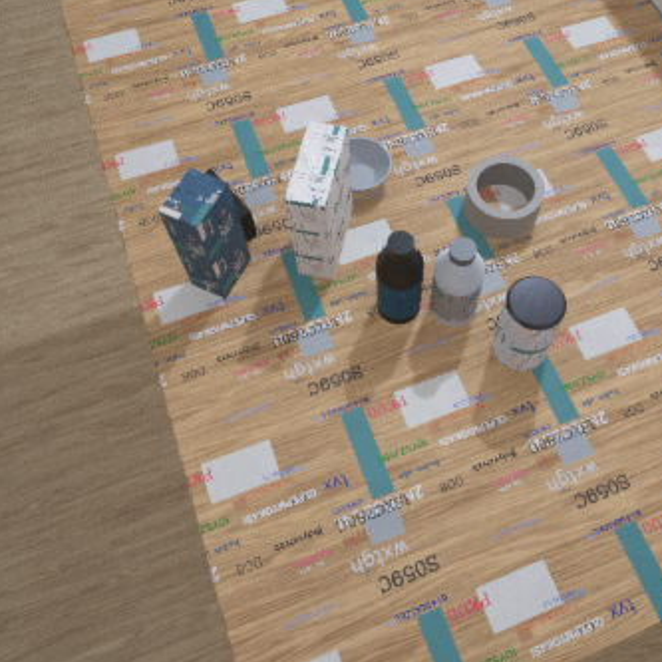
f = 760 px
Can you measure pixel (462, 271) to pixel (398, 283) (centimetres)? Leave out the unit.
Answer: 7.1
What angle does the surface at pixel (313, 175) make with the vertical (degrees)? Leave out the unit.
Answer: 90
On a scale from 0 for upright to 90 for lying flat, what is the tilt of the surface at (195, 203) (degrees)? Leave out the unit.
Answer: 89
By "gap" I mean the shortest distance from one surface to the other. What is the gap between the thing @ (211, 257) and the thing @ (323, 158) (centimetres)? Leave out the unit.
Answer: 6.4
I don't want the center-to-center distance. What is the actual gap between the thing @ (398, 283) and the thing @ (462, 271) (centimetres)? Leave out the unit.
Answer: 1.1
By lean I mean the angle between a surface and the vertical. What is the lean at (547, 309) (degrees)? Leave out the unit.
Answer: 89
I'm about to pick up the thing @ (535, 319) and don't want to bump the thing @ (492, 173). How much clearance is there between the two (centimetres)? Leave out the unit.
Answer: 12.0
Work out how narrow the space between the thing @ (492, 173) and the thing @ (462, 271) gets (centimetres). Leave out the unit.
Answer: 8.4
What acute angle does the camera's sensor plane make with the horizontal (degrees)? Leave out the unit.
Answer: 25
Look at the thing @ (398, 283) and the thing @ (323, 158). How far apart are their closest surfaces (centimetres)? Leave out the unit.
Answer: 6.1
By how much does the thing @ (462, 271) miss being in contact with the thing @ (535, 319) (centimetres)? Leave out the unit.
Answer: 3.4
